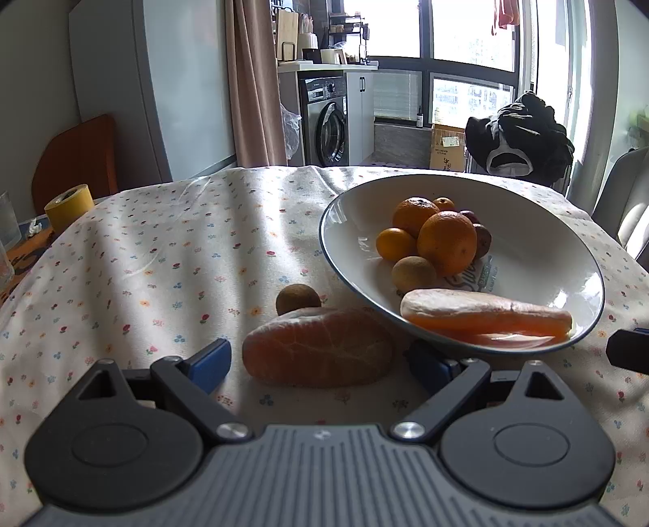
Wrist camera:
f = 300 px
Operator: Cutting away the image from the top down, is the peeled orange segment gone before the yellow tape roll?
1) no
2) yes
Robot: 1)
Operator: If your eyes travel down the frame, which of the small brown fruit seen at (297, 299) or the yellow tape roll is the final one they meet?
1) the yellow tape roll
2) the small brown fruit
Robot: 2)
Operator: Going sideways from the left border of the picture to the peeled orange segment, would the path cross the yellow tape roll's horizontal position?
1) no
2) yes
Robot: 2)
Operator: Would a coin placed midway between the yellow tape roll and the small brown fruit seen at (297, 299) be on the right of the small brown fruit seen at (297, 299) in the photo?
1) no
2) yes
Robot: 1)
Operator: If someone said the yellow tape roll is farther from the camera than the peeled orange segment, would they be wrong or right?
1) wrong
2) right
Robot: 2)
